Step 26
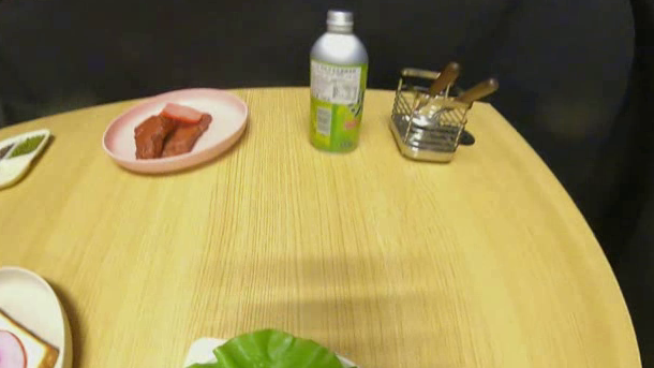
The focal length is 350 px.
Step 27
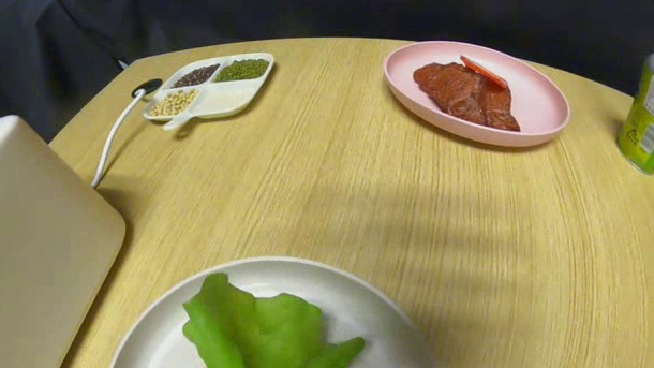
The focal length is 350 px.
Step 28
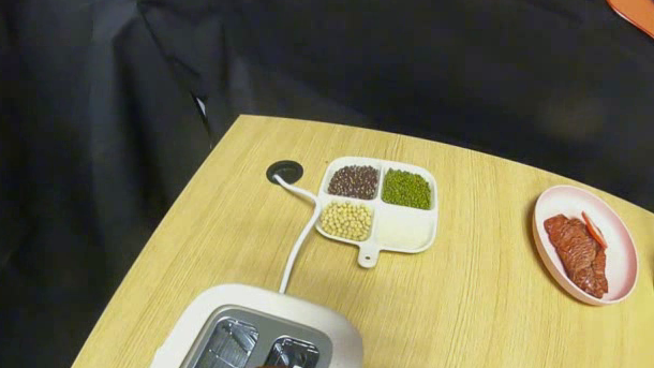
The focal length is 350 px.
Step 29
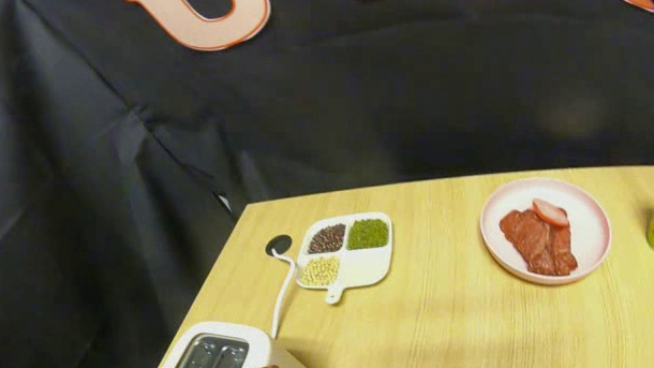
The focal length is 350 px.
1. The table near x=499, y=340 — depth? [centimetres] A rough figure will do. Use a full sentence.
The distance between the lens and the table near x=499, y=340 is 36 centimeters.
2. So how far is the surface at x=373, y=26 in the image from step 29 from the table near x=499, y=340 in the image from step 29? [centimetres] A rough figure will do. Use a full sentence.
Between the surface at x=373, y=26 in the image from step 29 and the table near x=499, y=340 in the image from step 29, the distance is 60 centimeters.
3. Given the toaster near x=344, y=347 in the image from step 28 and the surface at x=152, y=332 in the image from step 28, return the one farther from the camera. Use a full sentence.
Of the toaster near x=344, y=347 in the image from step 28 and the surface at x=152, y=332 in the image from step 28, the one farther from the camera is the surface at x=152, y=332 in the image from step 28.
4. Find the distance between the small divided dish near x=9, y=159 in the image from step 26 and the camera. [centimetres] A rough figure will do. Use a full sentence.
The camera is separated from the small divided dish near x=9, y=159 in the image from step 26 by 41 centimeters.
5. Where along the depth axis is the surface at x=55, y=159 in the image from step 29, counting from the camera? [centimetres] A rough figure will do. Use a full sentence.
The camera is separated from the surface at x=55, y=159 in the image from step 29 by 76 centimeters.
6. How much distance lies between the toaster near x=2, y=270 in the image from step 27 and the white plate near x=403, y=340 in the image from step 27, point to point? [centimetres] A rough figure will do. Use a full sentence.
The estimated distance from the white plate near x=403, y=340 in the image from step 27 to the toaster near x=2, y=270 in the image from step 27 is 25 centimeters.
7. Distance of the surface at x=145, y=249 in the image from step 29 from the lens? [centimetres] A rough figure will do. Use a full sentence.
The range from the camera to the surface at x=145, y=249 in the image from step 29 is 94 centimeters.
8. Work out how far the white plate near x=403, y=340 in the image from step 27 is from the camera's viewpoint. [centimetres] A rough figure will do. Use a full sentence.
The camera sees the white plate near x=403, y=340 in the image from step 27 at a depth of 18 centimeters.
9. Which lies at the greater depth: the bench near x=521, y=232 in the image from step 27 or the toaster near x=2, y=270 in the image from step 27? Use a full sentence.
Of the bench near x=521, y=232 in the image from step 27 and the toaster near x=2, y=270 in the image from step 27, the one sitting further away is the bench.
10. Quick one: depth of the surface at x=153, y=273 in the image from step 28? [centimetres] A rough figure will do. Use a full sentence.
The estimated depth of the surface at x=153, y=273 in the image from step 28 from the camera is 42 centimeters.
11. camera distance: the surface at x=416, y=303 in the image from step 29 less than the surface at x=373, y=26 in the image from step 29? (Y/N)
Y
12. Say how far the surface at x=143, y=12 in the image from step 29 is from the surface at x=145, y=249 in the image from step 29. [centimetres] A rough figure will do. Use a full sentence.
Going straight from the surface at x=143, y=12 in the image from step 29 to the surface at x=145, y=249 in the image from step 29 covers 78 centimeters.
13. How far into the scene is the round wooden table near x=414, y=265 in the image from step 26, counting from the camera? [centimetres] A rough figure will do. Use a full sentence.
The z-distance from the camera to the round wooden table near x=414, y=265 in the image from step 26 is 30 centimeters.
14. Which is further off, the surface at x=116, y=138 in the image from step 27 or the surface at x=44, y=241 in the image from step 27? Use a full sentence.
Given the surface at x=116, y=138 in the image from step 27 and the surface at x=44, y=241 in the image from step 27, the farther one from the lens is the surface at x=116, y=138 in the image from step 27.
